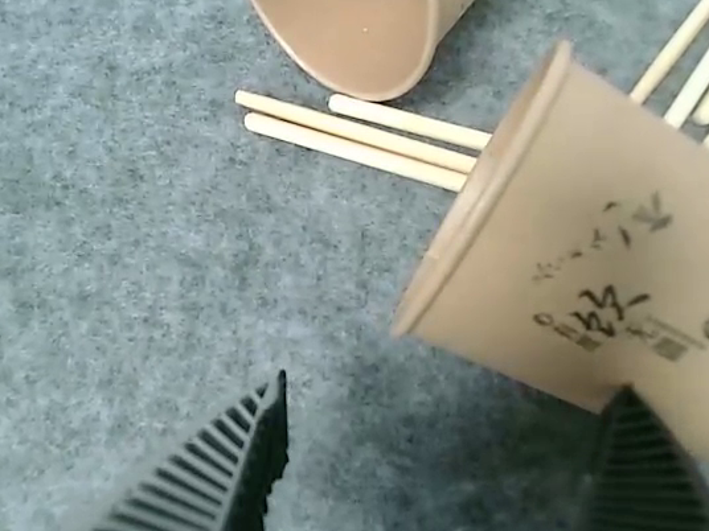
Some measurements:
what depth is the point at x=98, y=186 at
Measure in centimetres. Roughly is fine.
17
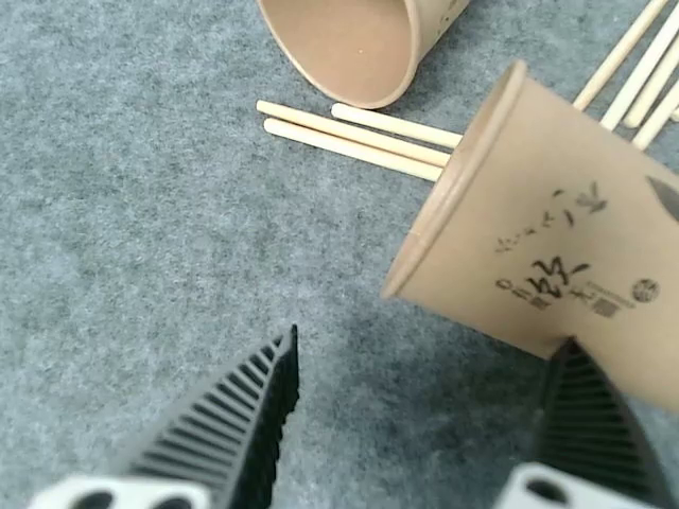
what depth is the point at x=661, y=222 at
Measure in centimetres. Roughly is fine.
9
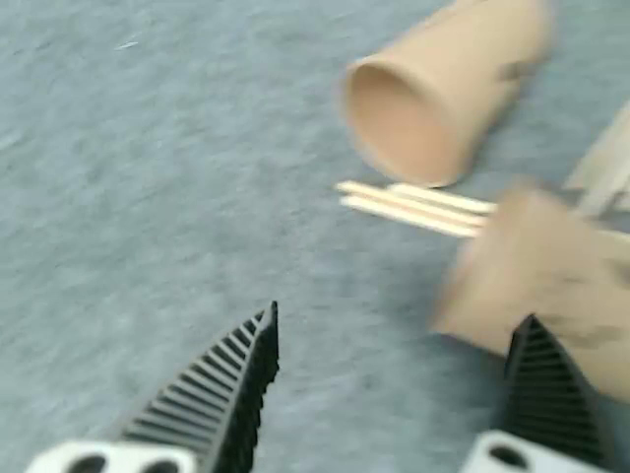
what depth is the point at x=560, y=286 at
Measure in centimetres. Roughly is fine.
14
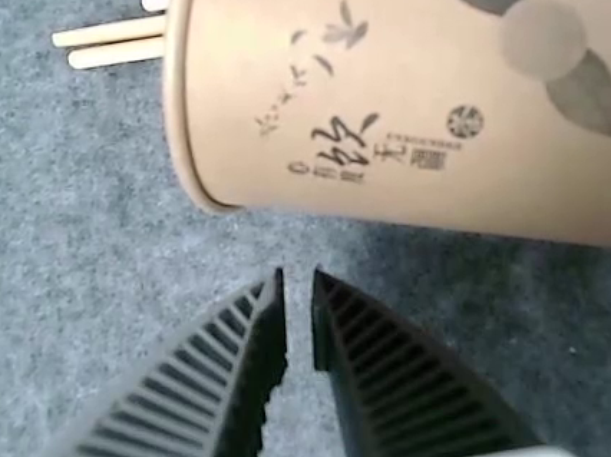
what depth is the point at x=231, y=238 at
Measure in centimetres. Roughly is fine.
16
